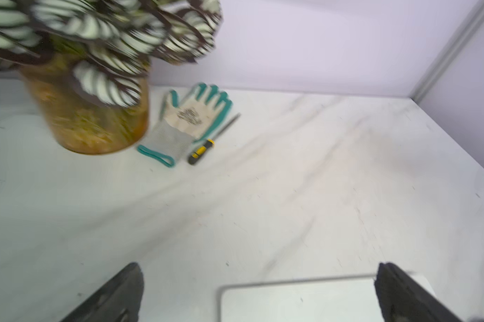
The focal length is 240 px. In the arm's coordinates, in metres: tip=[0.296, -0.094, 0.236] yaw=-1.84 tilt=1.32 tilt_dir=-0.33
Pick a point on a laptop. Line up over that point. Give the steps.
Laptop: at (297, 318)
Where the gripper would land: below the image
Offset right in the image: about 0.090 m
Offset up in the image: about 0.039 m
Image right, in the arm's axes = (cos(yaw), sin(yaw)) = (cos(-1.84), sin(-1.84)) = (-0.266, -0.964)
Image up, in the arm's axes = (-sin(yaw), cos(yaw)) = (0.964, -0.266)
Move = offset right * image right + offset up * image up = 0.090 * (-0.266, -0.964) + 0.039 * (0.964, -0.266) = (0.014, -0.097) m
New position = tip + move = (0.296, -0.094) + (0.014, -0.097) = (0.310, -0.191) m
Distance to move = sqrt(0.014^2 + (-0.097)^2) = 0.098 m
Lined up already (within 0.02 m)? 0.098 >= 0.02, so no
